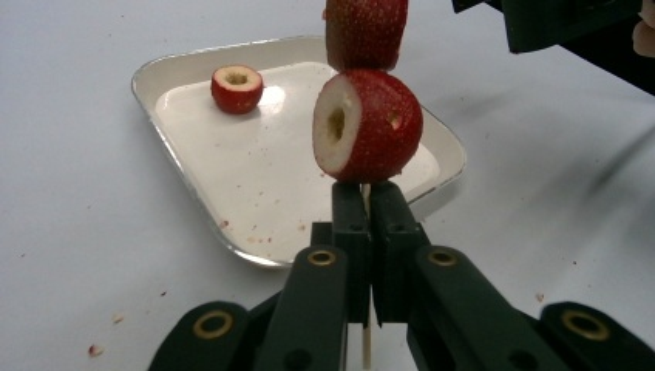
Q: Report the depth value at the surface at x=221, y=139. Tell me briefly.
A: 18.2cm, roughly.
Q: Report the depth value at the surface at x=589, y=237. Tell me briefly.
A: 19.8cm, roughly.
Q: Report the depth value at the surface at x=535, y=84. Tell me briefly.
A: 32.2cm, roughly.
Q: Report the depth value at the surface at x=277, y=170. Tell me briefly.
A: 17.5cm, roughly.
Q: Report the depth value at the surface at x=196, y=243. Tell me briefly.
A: 14.3cm, roughly.
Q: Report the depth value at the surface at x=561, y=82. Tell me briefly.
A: 33.6cm, roughly.
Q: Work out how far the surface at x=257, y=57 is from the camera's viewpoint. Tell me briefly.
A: 22.6cm, roughly.
